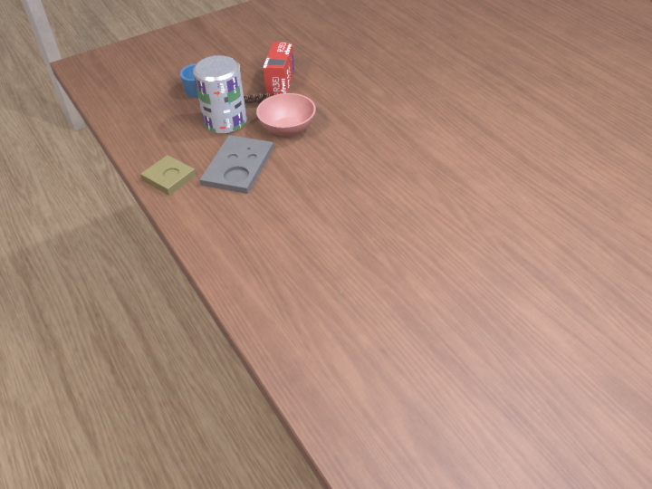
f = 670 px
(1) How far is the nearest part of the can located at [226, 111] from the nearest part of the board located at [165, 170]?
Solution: Approx. 9cm.
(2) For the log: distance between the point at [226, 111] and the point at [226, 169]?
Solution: Approx. 11cm.
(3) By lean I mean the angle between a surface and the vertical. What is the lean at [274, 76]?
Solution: Approx. 0 deg.
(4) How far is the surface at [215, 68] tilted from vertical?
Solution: Approx. 90 deg.
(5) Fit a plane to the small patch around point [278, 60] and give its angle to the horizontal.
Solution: Approx. 0 deg.
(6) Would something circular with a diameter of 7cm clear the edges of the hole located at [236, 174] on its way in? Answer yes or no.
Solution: No.
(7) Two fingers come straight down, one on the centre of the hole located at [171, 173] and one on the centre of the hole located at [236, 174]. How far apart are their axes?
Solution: Approx. 10cm.
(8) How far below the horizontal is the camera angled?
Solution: Approx. 46 deg.
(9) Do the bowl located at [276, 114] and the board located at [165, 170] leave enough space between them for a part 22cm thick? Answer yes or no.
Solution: No.
